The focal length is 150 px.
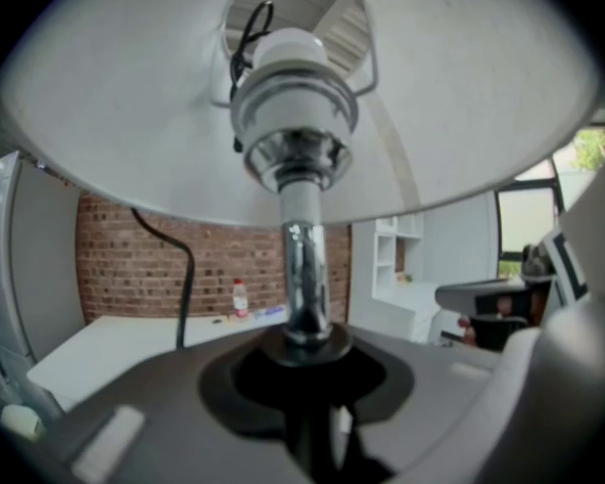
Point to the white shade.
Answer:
(126, 120)

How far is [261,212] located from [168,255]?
38.72 inches

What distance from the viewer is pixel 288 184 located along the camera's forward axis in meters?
0.070

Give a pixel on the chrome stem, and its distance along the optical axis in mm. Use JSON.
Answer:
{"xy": [306, 272], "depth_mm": 65}

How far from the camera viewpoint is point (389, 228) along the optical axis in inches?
45.85

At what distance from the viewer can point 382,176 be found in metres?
0.125

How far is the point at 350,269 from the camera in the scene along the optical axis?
1371 millimetres

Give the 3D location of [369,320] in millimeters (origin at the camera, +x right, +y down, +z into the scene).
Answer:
(534, 624, 1087)

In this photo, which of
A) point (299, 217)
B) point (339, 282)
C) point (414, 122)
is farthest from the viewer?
point (339, 282)

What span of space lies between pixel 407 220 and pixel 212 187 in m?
1.764

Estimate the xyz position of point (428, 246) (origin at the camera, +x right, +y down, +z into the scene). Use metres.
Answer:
(1.462, 0.037, 1.501)

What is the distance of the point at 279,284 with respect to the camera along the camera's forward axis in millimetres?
1064

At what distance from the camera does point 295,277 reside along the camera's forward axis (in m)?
0.065

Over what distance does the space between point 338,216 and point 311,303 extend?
0.091 meters

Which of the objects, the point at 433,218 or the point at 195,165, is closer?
the point at 195,165

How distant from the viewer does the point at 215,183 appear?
0.382ft

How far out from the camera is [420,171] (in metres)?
0.111

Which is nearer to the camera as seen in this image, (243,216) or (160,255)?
(243,216)

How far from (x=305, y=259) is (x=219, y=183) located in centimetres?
10.5
